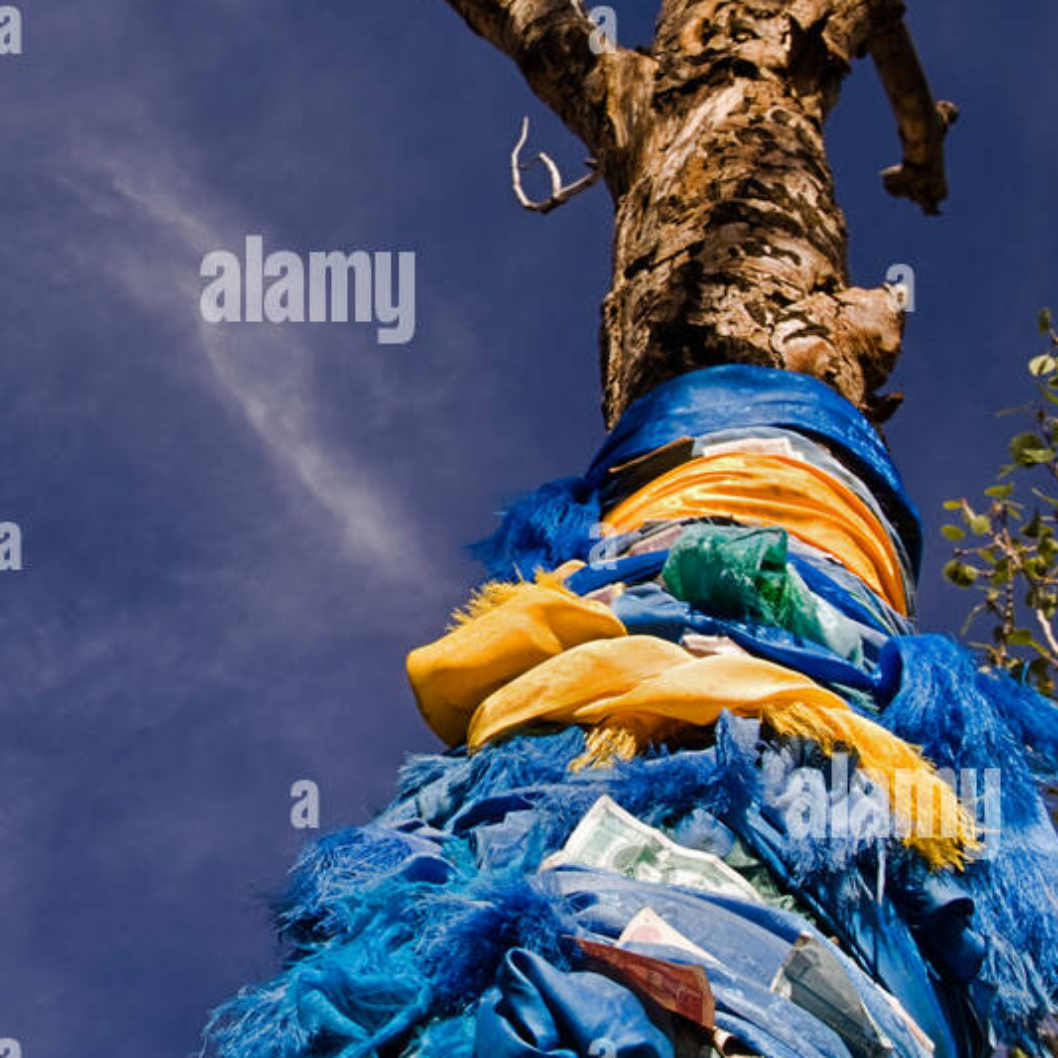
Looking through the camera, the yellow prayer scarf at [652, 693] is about 205.7 cm away.
